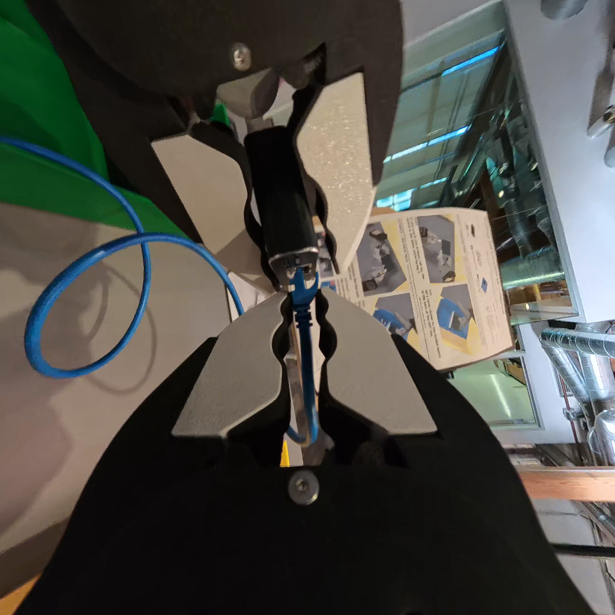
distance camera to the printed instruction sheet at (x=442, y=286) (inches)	18.1
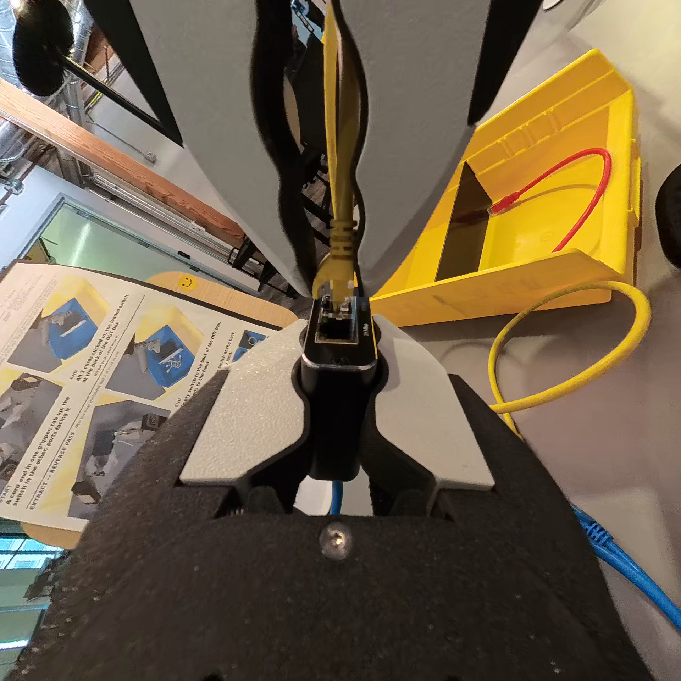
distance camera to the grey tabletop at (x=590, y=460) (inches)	8.8
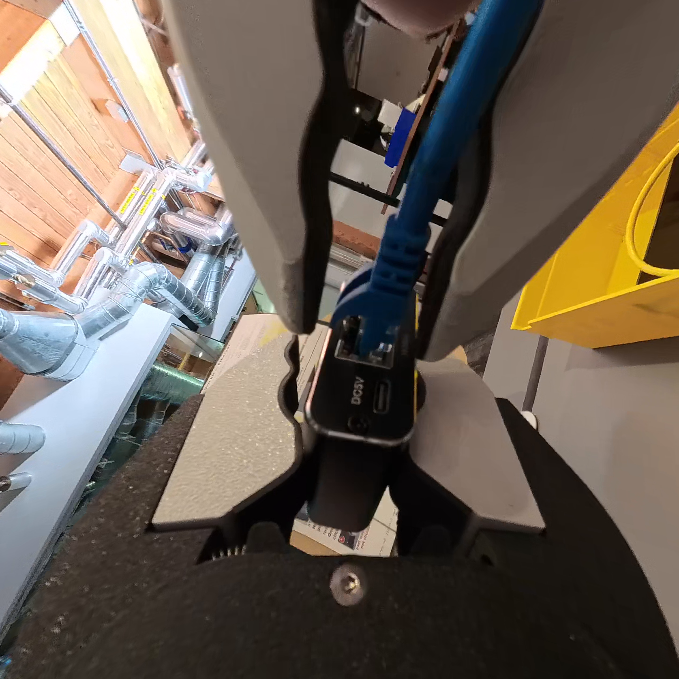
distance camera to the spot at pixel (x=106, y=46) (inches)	85.4
